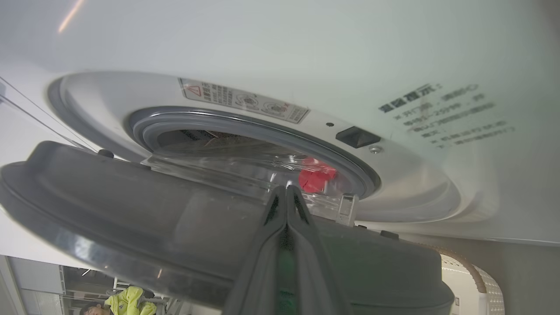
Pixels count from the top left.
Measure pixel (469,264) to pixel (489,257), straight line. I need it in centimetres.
11 centimetres.

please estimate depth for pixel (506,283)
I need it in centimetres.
33 centimetres.

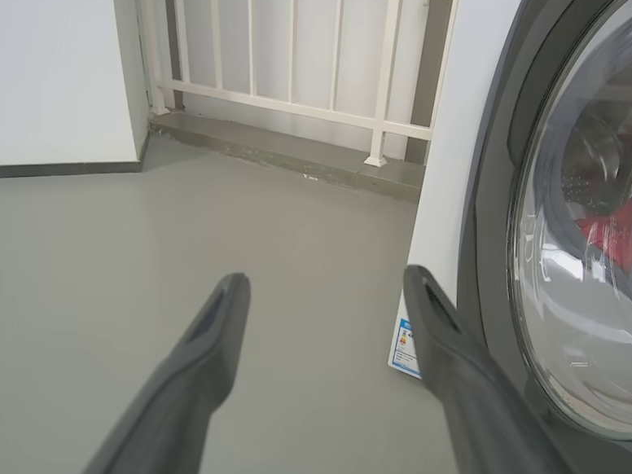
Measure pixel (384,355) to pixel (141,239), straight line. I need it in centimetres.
63 centimetres.

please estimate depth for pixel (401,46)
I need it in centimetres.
101 centimetres.

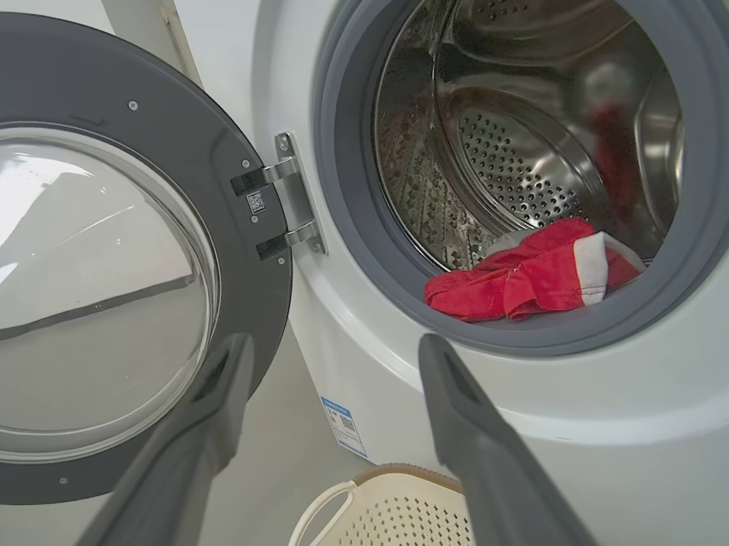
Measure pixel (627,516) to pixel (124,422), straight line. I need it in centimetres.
45 centimetres.

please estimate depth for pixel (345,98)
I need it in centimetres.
36 centimetres.

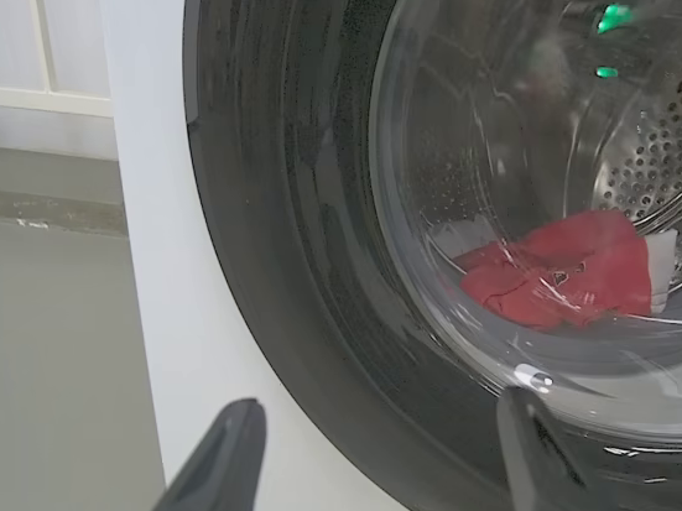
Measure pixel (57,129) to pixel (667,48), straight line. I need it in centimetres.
105 centimetres.

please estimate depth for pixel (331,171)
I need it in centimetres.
32 centimetres.

